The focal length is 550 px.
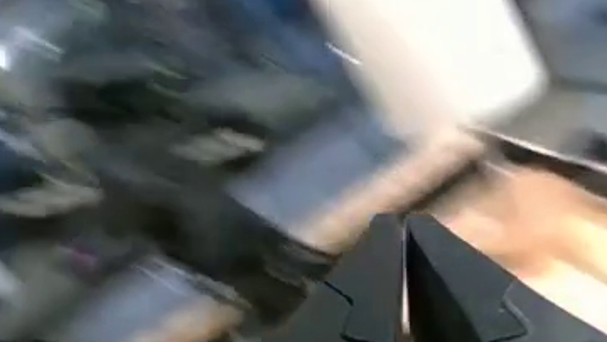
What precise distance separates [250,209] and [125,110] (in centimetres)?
25.2

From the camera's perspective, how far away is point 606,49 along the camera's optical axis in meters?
3.032

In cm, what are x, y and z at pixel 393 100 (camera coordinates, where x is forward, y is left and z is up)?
(51.2, -8.7, 6.8)

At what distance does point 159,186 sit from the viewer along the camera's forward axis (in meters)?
0.403

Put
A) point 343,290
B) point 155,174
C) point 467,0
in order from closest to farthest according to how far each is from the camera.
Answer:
point 343,290 → point 155,174 → point 467,0

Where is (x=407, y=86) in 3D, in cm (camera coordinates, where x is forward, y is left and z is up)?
(49.2, -9.6, 7.8)

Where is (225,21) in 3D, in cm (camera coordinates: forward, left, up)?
(315.0, 44.5, 86.8)

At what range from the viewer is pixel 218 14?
10.246 feet

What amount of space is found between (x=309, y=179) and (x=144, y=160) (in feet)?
9.654

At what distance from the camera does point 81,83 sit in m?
0.476

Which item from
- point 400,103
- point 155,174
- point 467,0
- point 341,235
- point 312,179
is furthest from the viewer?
point 312,179

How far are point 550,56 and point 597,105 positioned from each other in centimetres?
94.2

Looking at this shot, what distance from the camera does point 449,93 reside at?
0.478m

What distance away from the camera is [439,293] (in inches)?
3.00

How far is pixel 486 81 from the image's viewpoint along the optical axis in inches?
18.58

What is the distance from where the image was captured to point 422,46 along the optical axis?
0.466m

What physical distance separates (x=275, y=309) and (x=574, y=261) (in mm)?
358

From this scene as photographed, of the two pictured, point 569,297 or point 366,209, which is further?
point 366,209

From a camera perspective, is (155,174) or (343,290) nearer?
(343,290)

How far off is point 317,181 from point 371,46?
2.846 m

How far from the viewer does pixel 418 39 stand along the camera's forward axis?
464 mm

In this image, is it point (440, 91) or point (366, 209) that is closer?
point (440, 91)

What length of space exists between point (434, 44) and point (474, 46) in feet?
0.119
